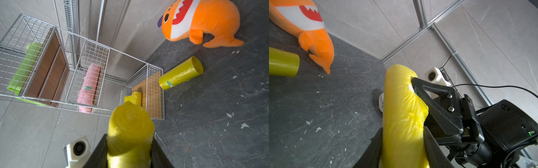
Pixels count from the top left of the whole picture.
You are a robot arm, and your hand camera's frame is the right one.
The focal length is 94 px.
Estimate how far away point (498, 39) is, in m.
0.561
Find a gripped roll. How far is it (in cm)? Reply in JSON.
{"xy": [403, 116], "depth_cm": 8.2}
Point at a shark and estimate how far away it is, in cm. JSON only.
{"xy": [305, 29], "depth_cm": 24.6}
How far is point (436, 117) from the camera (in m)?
0.111
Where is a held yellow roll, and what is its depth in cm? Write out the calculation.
Position in the image: (399, 101)
Opposite edges: (382, 116), (426, 116)
Span in pixels = 426 - 382 = 44 px
True span ≈ 4.5 cm
Depth = focal length · true span / span in pixels = 94 · 4.5 / 44 = 9.6 cm
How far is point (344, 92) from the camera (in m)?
0.322
